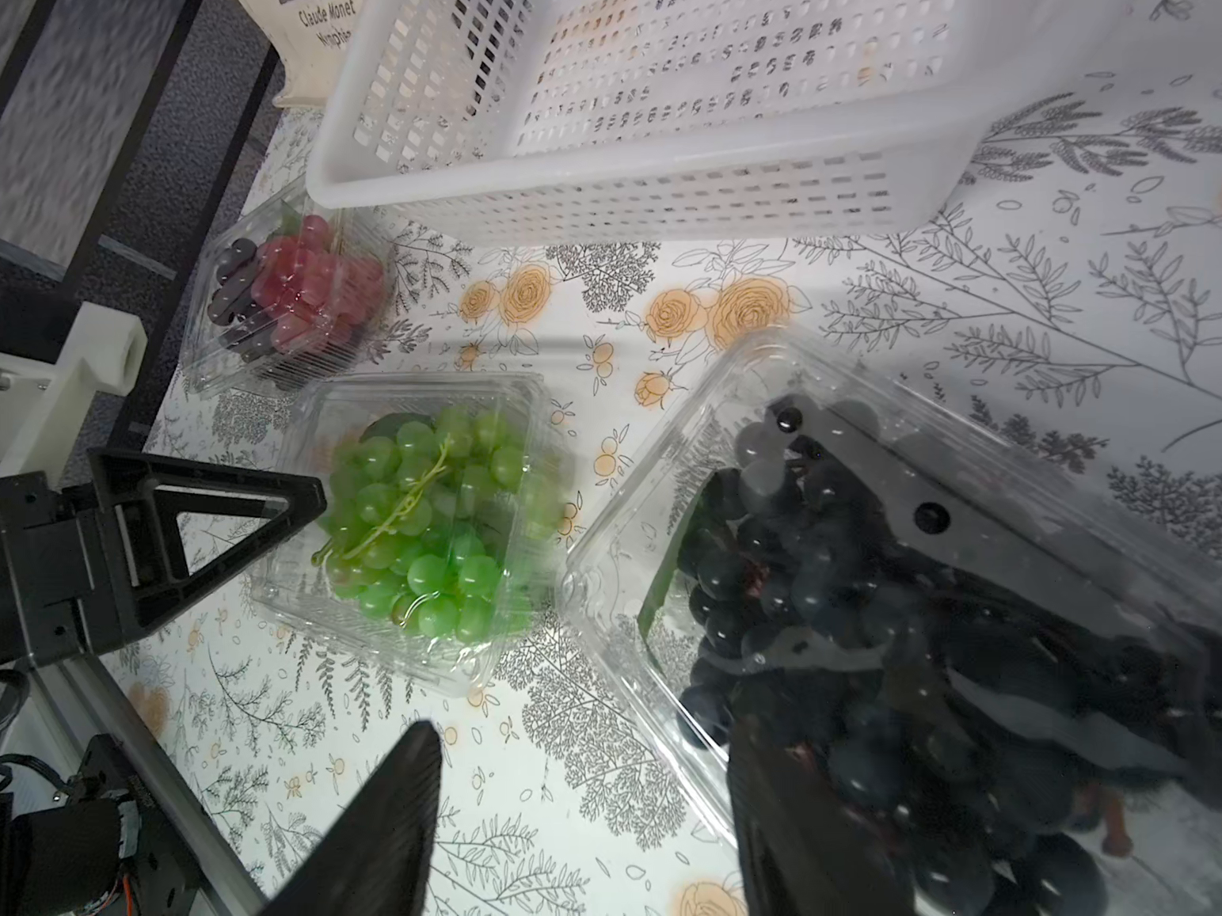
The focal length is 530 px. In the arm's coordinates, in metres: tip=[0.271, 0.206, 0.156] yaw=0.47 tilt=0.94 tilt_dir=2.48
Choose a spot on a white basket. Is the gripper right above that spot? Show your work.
White basket: at (551, 102)
Going straight down, the gripper lands at: (763, 700)
Gap right in the image ≈ -0.099 m
Gap up in the image ≈ 0.355 m
Image right, in the arm's axes = (cos(yaw), sin(yaw)) = (cos(0.47), sin(0.47)) = (0.892, 0.453)
Image up, in the arm's axes = (-sin(yaw), cos(yaw)) = (-0.453, 0.892)
Move = gap right × image right + gap up × image up = -0.099 × (0.892, 0.453) + 0.355 × (-0.453, 0.892) = (-0.249, 0.272) m
Goal = tip + move = (0.271, 0.206) + (-0.249, 0.272) = (0.022, 0.478) m
Distance to move = √((-0.249)² + 0.272²) = 0.369 m
Lined up (within 0.02 m)? 0.369 ≥ 0.02, so no
